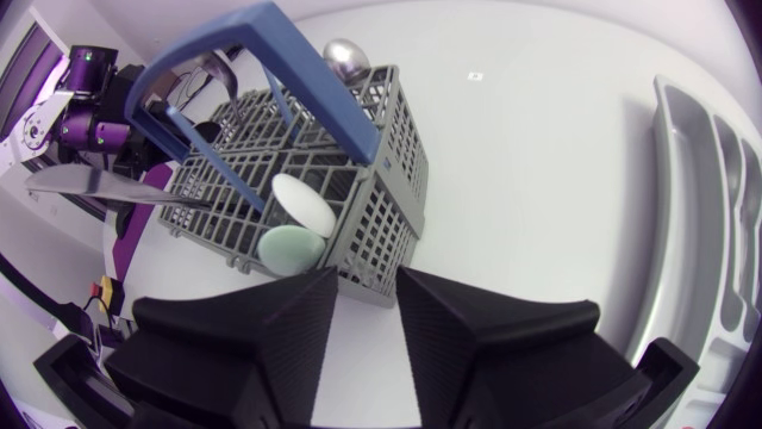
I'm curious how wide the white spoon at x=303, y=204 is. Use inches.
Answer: 0.6 in
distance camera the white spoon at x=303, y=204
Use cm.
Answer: 11.1 cm
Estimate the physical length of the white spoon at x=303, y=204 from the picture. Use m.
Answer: 0.035 m
